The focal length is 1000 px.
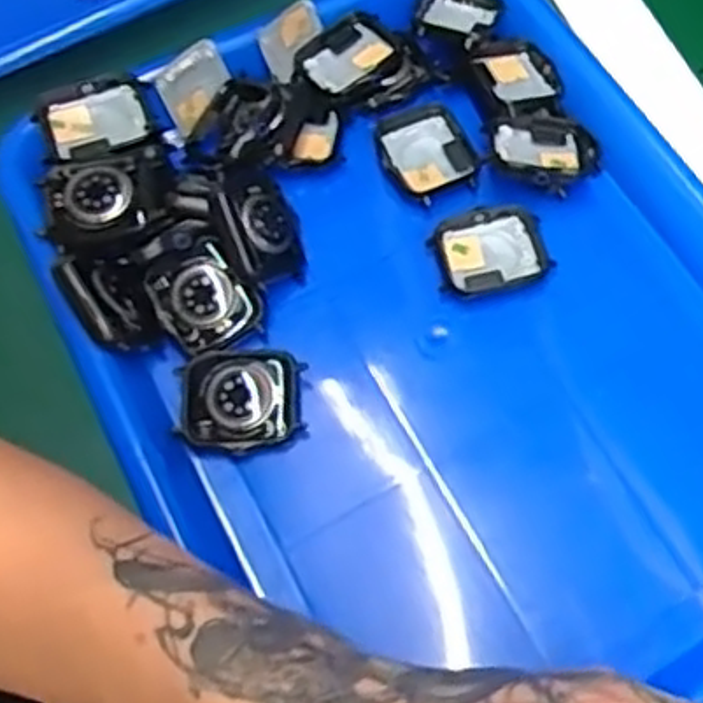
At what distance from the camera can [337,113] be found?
443mm

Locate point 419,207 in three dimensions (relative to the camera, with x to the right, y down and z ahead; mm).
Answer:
(29, -61, 423)

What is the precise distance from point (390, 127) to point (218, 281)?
0.106 meters

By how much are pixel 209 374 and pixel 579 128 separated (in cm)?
18.9

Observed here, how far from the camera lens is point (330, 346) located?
1.338 feet

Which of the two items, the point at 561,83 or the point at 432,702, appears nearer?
the point at 432,702

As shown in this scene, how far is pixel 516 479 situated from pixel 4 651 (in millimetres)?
181

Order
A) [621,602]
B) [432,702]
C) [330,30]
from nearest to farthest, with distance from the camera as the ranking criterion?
[432,702], [621,602], [330,30]

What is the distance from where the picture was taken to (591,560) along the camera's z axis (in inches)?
14.51

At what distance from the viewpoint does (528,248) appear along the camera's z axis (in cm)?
41.2

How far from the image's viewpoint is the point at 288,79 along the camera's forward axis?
44.5 cm

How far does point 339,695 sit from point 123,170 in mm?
229

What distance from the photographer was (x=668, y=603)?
35.8 centimetres

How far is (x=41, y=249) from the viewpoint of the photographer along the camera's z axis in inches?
15.60

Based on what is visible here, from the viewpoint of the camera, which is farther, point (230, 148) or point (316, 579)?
point (230, 148)

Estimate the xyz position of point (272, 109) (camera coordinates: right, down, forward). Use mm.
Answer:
(-33, -103, 425)

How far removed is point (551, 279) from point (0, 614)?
0.755ft

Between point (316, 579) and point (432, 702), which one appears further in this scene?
point (316, 579)

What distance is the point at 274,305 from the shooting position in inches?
16.13

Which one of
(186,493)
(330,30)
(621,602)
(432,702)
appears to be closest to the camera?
(432,702)

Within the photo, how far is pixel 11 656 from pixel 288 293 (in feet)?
0.531

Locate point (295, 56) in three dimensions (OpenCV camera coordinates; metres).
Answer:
(-0.025, -0.132, 0.444)

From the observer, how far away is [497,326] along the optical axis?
407mm
